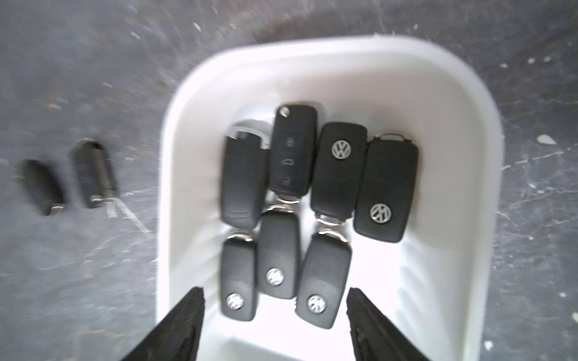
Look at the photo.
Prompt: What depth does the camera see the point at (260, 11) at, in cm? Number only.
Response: 16.9

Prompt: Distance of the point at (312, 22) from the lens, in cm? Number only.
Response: 15.9

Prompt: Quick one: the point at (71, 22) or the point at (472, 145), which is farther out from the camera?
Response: point at (71, 22)

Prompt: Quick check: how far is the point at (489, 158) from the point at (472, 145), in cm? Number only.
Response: 0.9

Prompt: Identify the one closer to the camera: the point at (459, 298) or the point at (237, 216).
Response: point at (459, 298)

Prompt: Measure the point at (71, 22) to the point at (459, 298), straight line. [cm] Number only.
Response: 41.1

